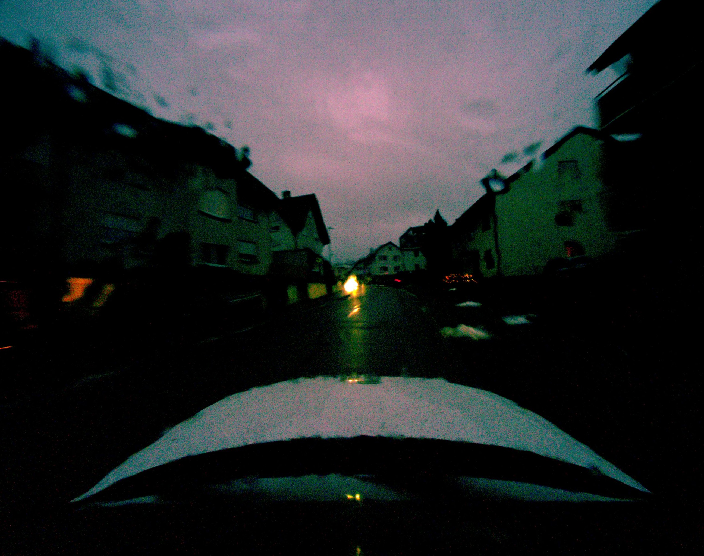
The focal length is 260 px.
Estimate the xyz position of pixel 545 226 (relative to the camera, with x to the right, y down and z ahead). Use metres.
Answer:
(12.78, -3.36, 17.87)

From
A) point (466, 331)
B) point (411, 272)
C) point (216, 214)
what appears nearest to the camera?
point (466, 331)

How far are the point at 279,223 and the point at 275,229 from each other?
886 millimetres

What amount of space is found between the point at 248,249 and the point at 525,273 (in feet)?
61.4

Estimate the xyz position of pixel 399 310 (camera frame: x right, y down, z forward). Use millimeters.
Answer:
(1994, 1561, 12345)

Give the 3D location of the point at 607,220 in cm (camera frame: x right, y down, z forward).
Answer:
(726, -159, 762)

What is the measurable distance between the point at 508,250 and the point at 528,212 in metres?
2.87

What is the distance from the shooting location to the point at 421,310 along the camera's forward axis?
1212 centimetres

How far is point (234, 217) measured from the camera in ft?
48.6

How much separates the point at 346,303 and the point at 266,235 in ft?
25.6

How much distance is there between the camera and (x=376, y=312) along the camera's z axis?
39.9 feet

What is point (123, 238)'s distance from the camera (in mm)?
11448

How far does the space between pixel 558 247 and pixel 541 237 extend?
1.27 m

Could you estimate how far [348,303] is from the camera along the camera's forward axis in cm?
1746

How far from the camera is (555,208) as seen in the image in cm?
1789

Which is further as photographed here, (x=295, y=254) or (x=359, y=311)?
(x=295, y=254)

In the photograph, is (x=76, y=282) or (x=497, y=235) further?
(x=497, y=235)

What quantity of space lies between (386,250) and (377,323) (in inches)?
2488

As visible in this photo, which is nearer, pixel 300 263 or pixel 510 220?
pixel 510 220

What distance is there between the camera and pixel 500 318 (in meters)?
7.91

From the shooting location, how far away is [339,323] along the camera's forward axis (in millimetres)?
9283

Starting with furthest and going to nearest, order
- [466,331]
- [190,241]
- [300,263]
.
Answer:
1. [300,263]
2. [190,241]
3. [466,331]

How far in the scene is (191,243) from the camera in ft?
40.8
